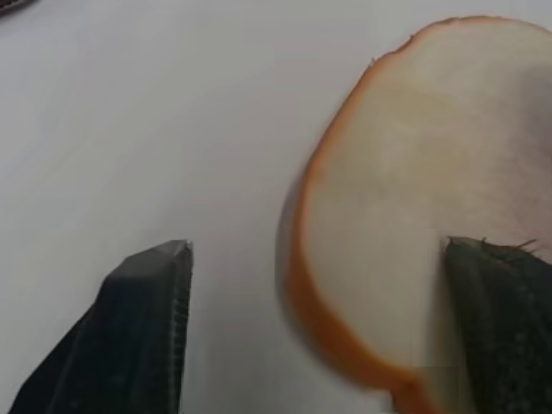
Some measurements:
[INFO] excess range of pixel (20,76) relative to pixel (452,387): 4.9 centimetres
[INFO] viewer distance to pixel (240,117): 12.9 centimetres
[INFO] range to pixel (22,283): 10.6 centimetres
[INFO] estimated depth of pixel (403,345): 9.0 centimetres
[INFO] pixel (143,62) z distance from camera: 13.9 centimetres
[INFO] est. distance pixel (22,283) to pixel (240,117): 5.8 centimetres
